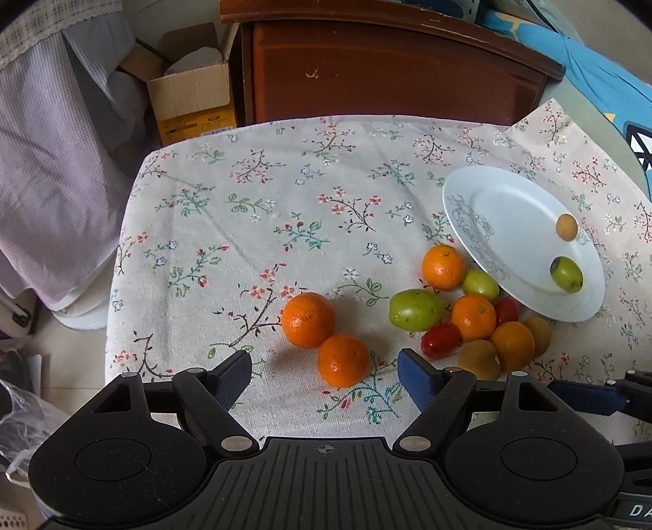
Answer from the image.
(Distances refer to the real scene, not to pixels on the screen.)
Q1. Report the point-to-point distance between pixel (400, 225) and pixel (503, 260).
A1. 9.6cm

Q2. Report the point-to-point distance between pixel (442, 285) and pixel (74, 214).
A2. 48.7cm

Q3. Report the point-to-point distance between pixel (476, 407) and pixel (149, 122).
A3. 53.6cm

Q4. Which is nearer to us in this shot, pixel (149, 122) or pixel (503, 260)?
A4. pixel (503, 260)

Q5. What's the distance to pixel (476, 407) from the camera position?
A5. 8.5cm

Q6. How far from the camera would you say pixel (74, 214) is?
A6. 33.1cm

